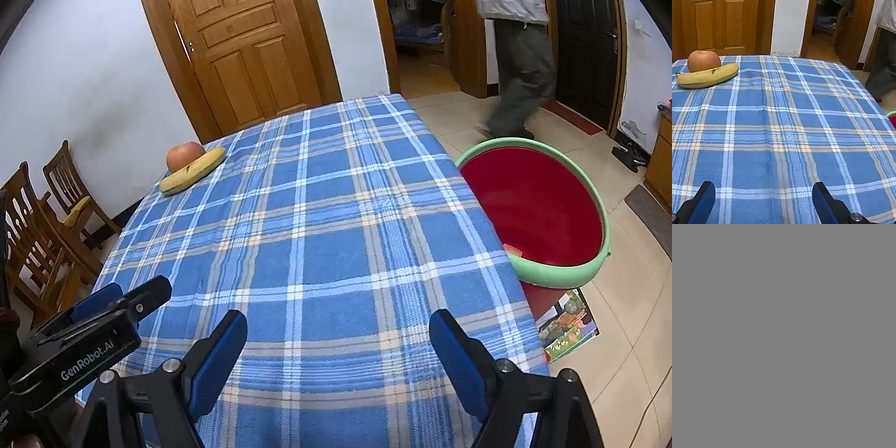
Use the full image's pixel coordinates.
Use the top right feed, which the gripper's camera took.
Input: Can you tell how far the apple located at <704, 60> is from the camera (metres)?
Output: 0.311 m
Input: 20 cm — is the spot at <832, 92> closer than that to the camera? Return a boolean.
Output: false
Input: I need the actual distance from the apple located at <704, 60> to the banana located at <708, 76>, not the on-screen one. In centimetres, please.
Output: 4.5 cm
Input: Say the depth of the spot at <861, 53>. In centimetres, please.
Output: 216.8 cm
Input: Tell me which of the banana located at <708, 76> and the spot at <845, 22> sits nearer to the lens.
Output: the banana located at <708, 76>
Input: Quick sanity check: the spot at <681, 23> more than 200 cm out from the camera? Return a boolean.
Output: false
